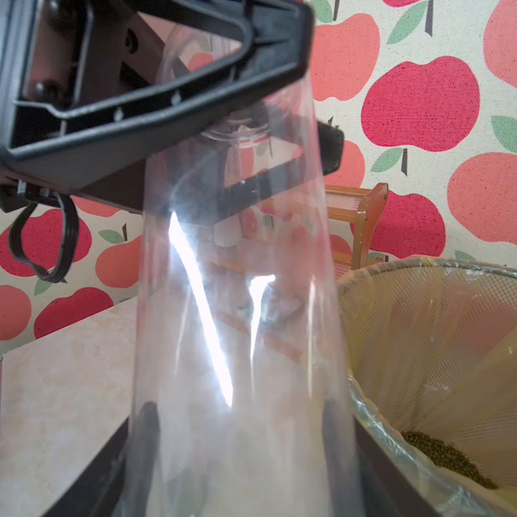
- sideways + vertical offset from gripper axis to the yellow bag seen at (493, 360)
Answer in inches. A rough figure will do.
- Right: 11 inches / down: 6 inches.
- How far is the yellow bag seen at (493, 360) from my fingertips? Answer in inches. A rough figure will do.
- About 14 inches.
